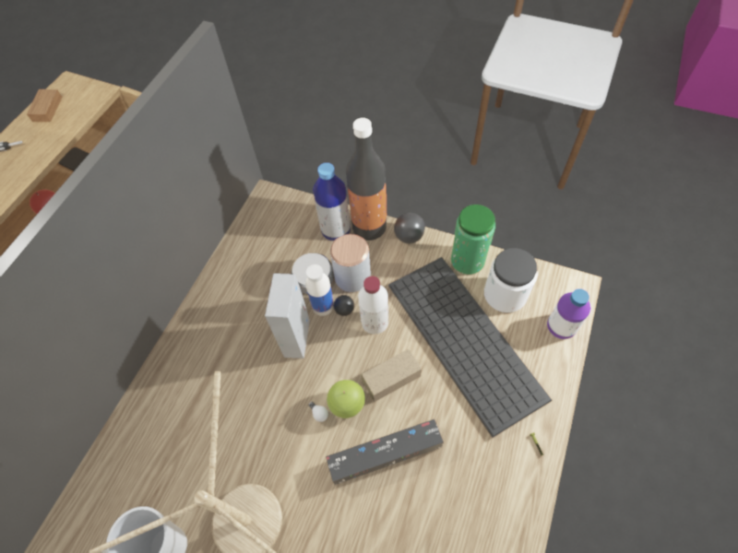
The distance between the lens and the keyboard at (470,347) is one hundred two centimetres.
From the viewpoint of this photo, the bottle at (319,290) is one hundred centimetres away.
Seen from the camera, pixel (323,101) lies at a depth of two hundred sixty centimetres.
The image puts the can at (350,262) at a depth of one hundred two centimetres.
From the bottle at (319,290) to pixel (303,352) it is thirteen centimetres.
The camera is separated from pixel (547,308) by one hundred eight centimetres.
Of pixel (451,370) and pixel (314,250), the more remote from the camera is pixel (314,250).
